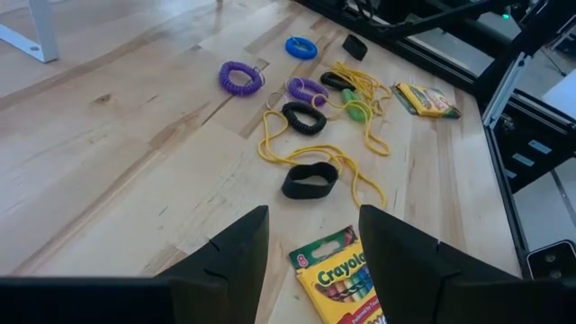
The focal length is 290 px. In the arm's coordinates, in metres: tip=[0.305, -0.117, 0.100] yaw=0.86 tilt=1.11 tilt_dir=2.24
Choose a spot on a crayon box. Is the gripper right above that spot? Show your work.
Crayon box: at (340, 275)
Spot straight below the gripper: (243, 304)
Offset right in the image ≈ 0.068 m
Offset up in the image ≈ 0.023 m
Image right, in the arm's axes = (cos(yaw), sin(yaw)) = (cos(0.86), sin(0.86)) = (0.652, 0.758)
Image up, in the arm's axes = (-sin(yaw), cos(yaw)) = (-0.758, 0.652)
Move = offset right · image right + offset up · image up = 0.068 · (0.652, 0.758) + 0.023 · (-0.758, 0.652) = (0.027, 0.067) m
New position = tip + move = (0.305, -0.117) + (0.027, 0.067) = (0.332, -0.050) m
Distance to move = √(0.027² + 0.067²) = 0.072 m
Lined up (within 0.02 m)? 0.072 ≥ 0.02, so no
